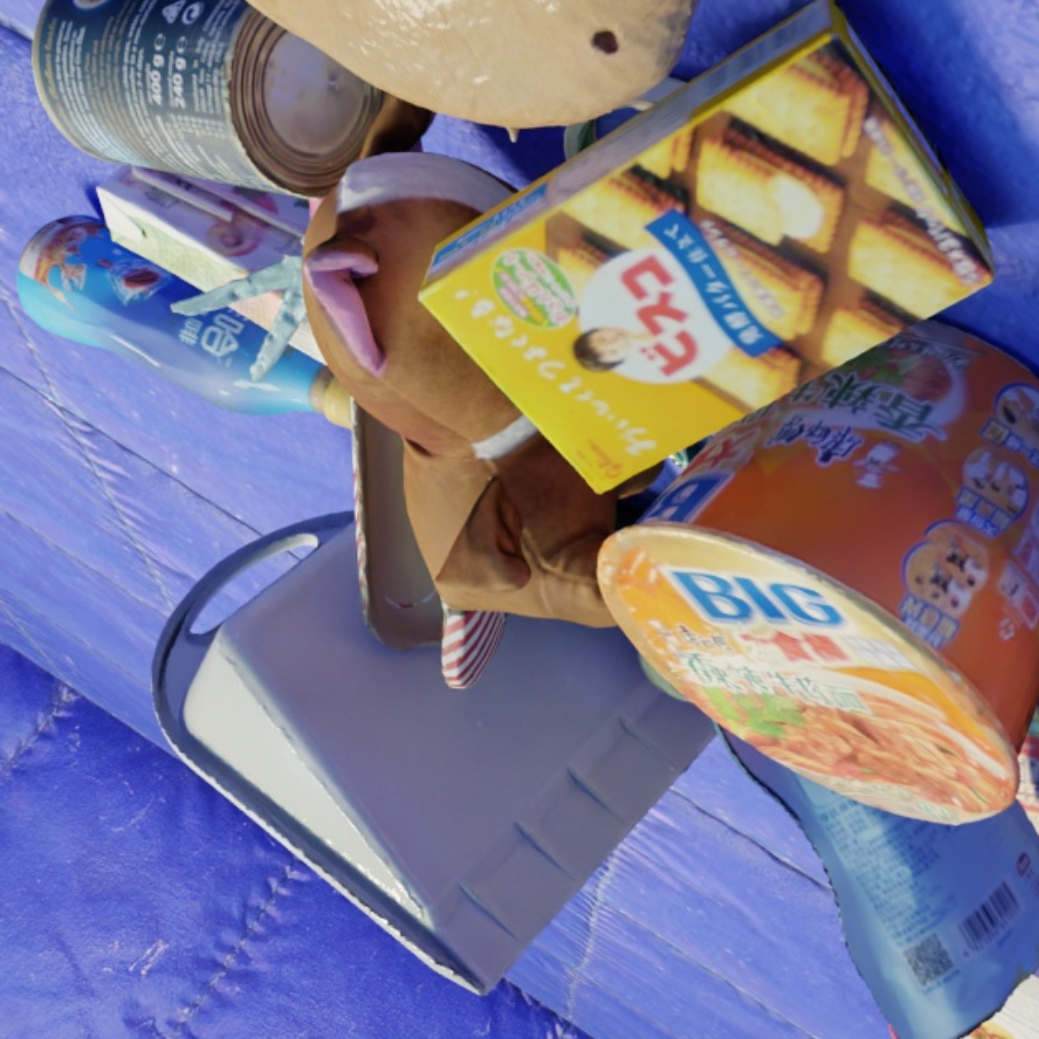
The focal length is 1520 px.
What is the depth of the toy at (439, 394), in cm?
53.1
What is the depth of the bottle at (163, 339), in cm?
75.9
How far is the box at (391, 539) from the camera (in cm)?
67.1
